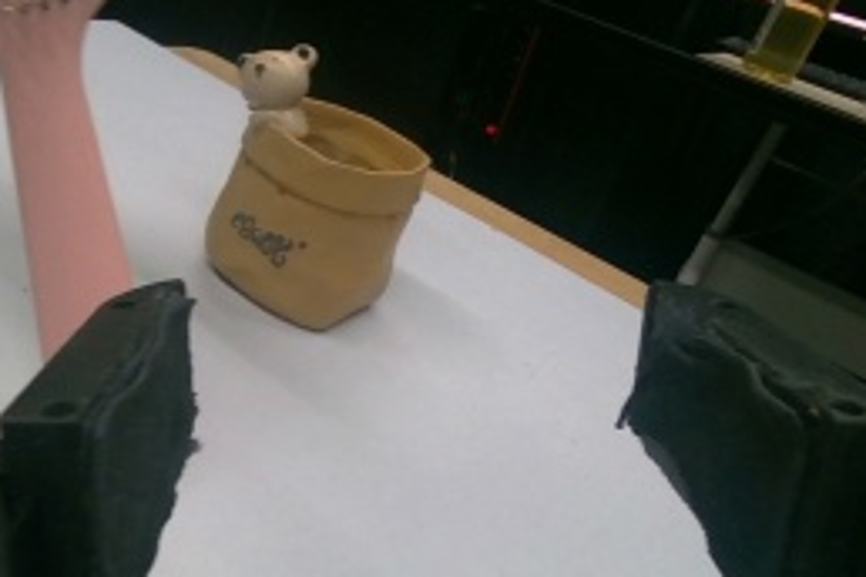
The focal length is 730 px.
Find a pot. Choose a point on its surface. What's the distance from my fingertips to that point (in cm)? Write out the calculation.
Where the fingertips would meet: pixel (411, 324), depth ≈ 11.2 cm
Pot: pixel (317, 216), depth ≈ 28.7 cm
Ahead = object depth - fingertip depth = 28.7 - 11.2 = 17.5 cm
Right of the fingertips ≈ -2.3 cm
Down from the fingertips ≈ -3.2 cm
Distance = sqrt(ahead^2 + right^2 + down^2) = sqrt(17.5^2 + (-2.3)^2 + (-3.2)^2) = 17.9 cm
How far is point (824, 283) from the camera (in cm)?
154.6
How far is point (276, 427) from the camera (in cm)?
25.5
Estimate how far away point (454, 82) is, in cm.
175.5
